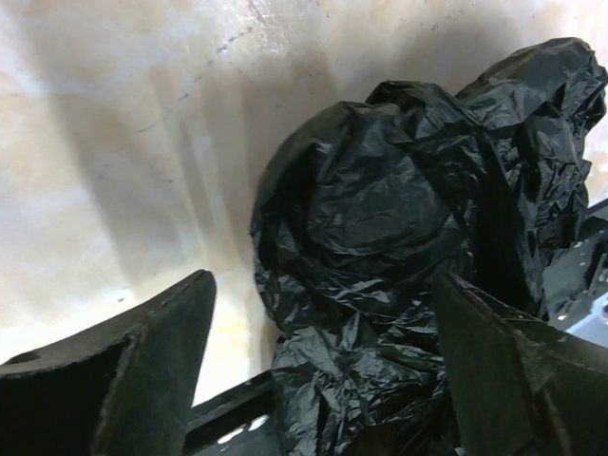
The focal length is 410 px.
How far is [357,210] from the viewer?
0.473ft

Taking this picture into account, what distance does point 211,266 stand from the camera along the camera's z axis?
170mm

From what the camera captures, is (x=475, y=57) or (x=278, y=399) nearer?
(x=475, y=57)

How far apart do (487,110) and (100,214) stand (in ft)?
0.46

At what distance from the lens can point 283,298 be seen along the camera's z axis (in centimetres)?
16.8

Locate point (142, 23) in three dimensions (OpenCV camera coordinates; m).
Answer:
(-0.046, -0.059, 0.119)

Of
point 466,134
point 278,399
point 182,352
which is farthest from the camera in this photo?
point 278,399

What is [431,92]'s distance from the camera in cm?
14.2

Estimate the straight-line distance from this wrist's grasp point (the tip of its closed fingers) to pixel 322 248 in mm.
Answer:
12

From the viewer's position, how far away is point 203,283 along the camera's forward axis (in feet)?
0.44

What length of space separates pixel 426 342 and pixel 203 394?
0.365ft

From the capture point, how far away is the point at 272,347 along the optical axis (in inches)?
8.31

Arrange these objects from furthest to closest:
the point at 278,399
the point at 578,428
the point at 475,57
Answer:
the point at 278,399 > the point at 475,57 > the point at 578,428

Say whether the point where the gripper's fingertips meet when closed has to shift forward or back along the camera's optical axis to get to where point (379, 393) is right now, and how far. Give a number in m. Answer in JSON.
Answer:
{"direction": "forward", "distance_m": 0.050}

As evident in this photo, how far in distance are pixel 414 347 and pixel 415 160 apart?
8.7cm

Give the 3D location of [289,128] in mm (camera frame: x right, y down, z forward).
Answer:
(-5, -38, 156)

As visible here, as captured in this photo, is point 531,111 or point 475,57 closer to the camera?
point 531,111

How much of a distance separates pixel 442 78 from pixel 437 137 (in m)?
0.05

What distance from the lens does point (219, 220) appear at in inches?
6.37

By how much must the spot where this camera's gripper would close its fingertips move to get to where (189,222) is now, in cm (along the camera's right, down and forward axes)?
(-5.0, -2.1, 0.7)

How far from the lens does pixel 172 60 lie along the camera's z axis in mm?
127

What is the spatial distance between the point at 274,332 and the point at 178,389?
0.320 ft

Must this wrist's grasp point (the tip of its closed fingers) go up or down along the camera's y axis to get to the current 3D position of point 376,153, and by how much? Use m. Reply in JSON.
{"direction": "up", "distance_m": 0.045}

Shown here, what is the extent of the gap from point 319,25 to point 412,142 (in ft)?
0.17

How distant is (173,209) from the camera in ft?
0.49

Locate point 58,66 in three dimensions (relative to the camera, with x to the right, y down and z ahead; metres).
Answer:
(-0.068, -0.045, 0.115)
